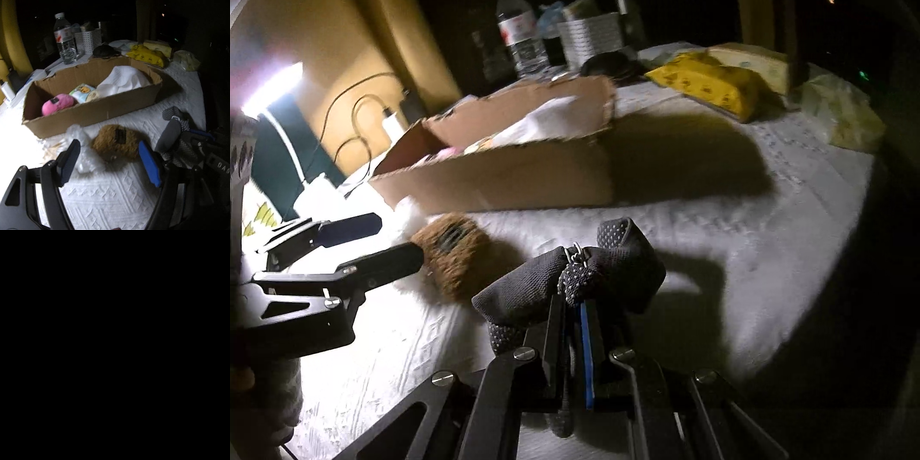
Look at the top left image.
Prompt: what is distance of the white basket seen at (88, 40) to the camera
(Unit: millimeters)
Response: About 380 millimeters.

Prompt: Which is closer to the camera if you compare the printed packet seen at (83, 90) and the point at (94, 117)?
Response: The point at (94, 117).

Prompt: The point at (198, 111) from the brown fuzzy pouch seen at (118, 141), distance? (Unit: millimeters)
Response: About 239 millimeters.

Prompt: Find the depth of the brown fuzzy pouch seen at (118, 141). (Unit: millimeters)
Response: About 150 millimeters.

Prompt: Ranking the point at (78, 36) and the pink plush seen at (56, 104) by distance from the camera, which comes out farther?
Response: The point at (78, 36).

Prompt: How far is the cardboard box seen at (92, 113) from me, looking through this camera? (Unit: millimeters)
Response: About 172 millimeters.

Prompt: For the point at (84, 197) and the point at (118, 116), which is farther from the camera?
Response: The point at (118, 116).

Prompt: Estimate the camera's range to the point at (96, 150). (Unit: millimeters)
Response: About 140 millimeters.

